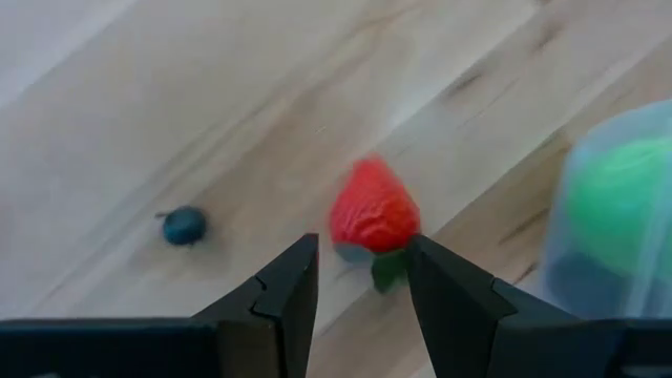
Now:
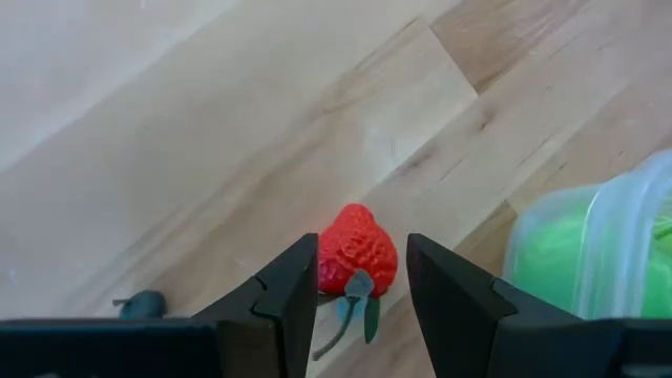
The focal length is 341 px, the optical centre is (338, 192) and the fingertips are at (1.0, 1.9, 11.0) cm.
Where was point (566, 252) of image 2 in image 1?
[638, 172]
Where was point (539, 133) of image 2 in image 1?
[608, 53]
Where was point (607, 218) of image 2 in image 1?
out of view
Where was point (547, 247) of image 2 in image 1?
[614, 168]
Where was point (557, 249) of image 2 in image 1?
[627, 169]
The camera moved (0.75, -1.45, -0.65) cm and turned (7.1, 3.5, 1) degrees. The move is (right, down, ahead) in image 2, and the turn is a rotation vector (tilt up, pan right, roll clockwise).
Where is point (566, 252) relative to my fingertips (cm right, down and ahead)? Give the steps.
Same point in image 1: (638, 172)
Lens distortion: small
Without the rotation = (638, 172) rotated by (-7.1, -3.5, -1) degrees = (603, 209)
Parallax in y = 209 - 252 = -43 px
Pixels from centre = 209 - 192 = 17 px
Depth = (focal length * move down - pixels from centre * move ahead) / parallax = (341 * (-1.45) - 17 * (-0.65)) / (-43) = (-494.45 - (-11.05)) / (-43) = -483.4 / (-43) = 11.2 cm
Right of the camera = (x - centre x) * depth / focal length = (566 - 338) * 11.2 / 341 = 7.5 cm
Down from the camera = (y - centre y) * depth / focal length = (252 - 192) * 11.2 / 341 = 2.0 cm
Offset = (right, down, depth) - fingertips = (7.5, 2.0, 11.2) - (1.0, 1.9, 11.0) = (6.5, 0.1, 0.2) cm
Between the fingers? no
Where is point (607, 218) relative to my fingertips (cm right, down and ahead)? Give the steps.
Same point in image 1: out of view, so can't triangulate
Estimated depth ≈ 9.1 cm
Right of the camera = (x - centre x) * depth / focal length = (607 - 338) * 9.1 / 341 = 7.2 cm
Down from the camera = (y - centre y) * depth / focal length = (218 - 192) * 9.1 / 341 = 0.7 cm
Offset = (right, down, depth) - fingertips = (7.2, 0.7, 9.1) - (1.0, 1.9, 11.0) = (6.2, -1.2, -1.9) cm
Between the fingers? no
